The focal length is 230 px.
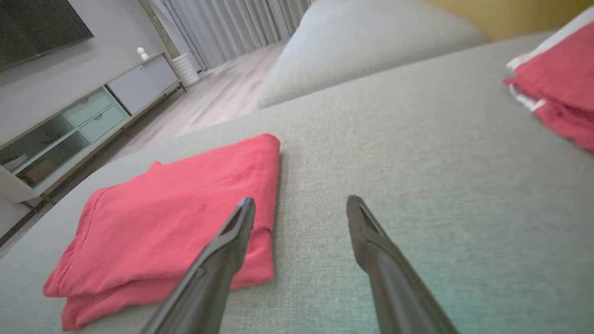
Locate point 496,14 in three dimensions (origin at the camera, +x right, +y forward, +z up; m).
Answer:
(0.408, 0.441, 0.350)

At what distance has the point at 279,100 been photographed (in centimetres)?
56.7

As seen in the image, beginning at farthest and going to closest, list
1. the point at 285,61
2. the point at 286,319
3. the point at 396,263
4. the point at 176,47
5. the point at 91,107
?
the point at 176,47 > the point at 91,107 > the point at 285,61 > the point at 286,319 > the point at 396,263

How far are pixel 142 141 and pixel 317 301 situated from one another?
2302 mm

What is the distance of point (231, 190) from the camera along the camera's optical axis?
0.596 ft

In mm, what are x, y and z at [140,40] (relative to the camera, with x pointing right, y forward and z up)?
(-1911, 2716, 1779)

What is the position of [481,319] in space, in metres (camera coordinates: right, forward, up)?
(0.090, 0.108, -0.066)

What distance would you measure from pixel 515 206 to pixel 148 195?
0.933 ft

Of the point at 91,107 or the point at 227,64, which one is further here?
the point at 227,64

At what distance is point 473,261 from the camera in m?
0.124

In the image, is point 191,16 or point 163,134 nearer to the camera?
point 163,134

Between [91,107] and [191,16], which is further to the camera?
[191,16]

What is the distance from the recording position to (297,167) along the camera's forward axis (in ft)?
0.740

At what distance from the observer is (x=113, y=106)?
1985 millimetres

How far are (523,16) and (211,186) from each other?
609mm

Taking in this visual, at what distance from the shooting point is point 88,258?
20.2cm

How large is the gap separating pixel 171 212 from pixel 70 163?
2.192 metres

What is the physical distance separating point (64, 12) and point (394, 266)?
3212mm

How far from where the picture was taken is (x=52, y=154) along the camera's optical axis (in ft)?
5.369

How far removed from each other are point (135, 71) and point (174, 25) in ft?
5.522

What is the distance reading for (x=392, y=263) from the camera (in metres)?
0.073

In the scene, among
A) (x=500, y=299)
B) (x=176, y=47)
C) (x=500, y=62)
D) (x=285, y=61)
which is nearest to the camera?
(x=500, y=299)

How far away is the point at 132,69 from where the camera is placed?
7.172 ft
